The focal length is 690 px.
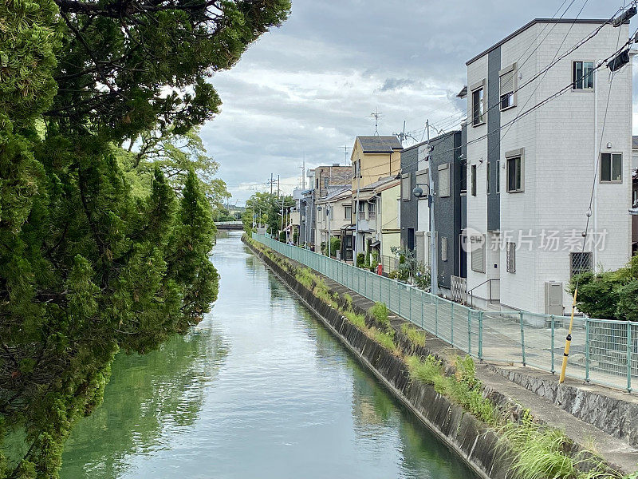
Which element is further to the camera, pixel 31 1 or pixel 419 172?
pixel 419 172

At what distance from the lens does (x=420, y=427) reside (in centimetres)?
1460

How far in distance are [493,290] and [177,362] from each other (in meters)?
10.9

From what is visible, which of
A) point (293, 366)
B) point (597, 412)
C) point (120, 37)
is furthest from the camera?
point (293, 366)

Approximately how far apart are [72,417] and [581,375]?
828 cm

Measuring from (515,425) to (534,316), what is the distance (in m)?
3.52

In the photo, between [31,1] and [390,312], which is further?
[390,312]

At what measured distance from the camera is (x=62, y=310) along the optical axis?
673 centimetres

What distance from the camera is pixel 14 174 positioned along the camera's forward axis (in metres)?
5.30

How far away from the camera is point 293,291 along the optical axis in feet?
142

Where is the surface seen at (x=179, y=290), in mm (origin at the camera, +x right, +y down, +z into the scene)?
(-1496, 550, 7336)

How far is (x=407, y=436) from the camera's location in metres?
14.3

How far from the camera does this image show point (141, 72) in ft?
24.5

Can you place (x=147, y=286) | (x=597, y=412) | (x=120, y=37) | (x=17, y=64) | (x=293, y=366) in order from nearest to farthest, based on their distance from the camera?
1. (x=17, y=64)
2. (x=147, y=286)
3. (x=120, y=37)
4. (x=597, y=412)
5. (x=293, y=366)

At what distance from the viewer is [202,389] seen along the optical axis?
1853cm

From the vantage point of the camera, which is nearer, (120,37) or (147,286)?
(147,286)

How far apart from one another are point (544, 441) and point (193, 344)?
1790 centimetres

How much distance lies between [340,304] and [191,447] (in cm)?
1514

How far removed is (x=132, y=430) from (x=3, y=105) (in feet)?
36.0

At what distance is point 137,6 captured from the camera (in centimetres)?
723

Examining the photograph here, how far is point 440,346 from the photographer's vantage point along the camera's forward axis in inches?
634

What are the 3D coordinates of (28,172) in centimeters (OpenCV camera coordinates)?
(-229, -53, 541)

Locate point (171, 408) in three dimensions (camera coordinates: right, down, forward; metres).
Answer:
(-3.56, 4.08, 16.61)
